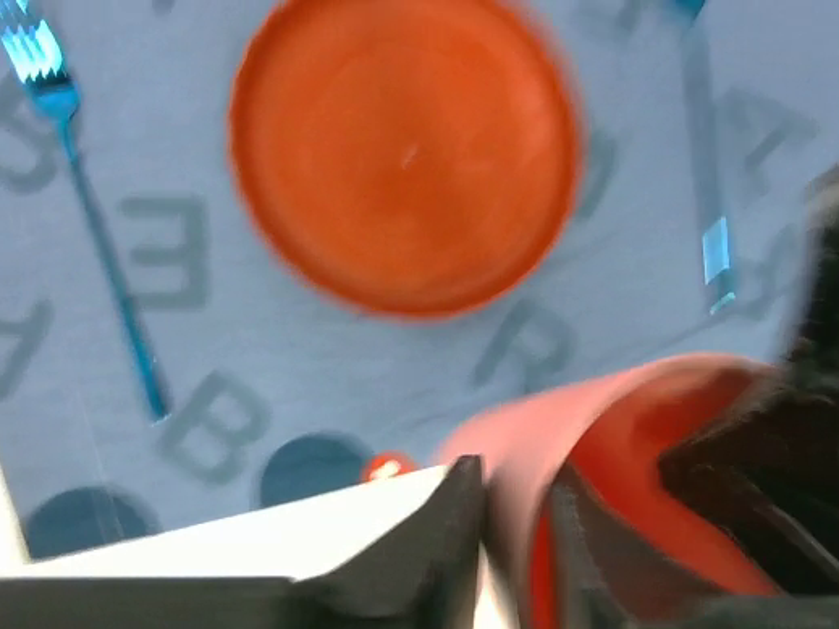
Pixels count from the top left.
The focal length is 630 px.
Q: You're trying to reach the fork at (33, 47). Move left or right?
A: Left, I think.
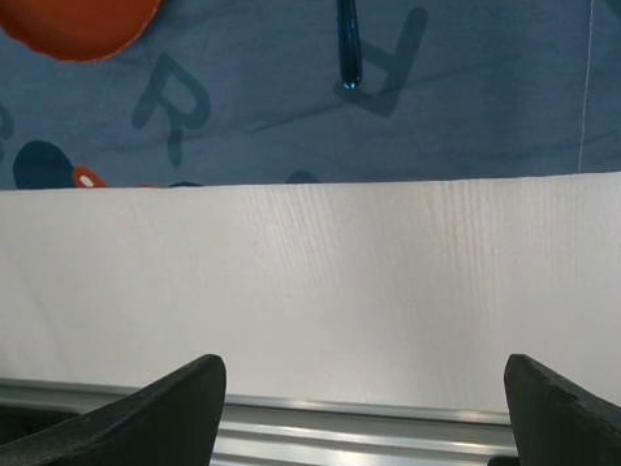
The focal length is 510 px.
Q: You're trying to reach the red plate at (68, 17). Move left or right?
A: Left, I think.
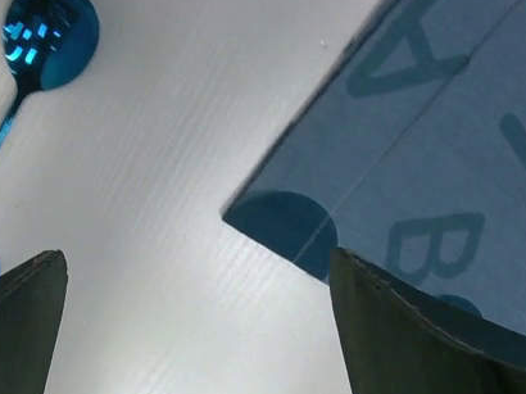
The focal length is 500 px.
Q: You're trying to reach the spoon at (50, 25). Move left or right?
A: Left, I think.
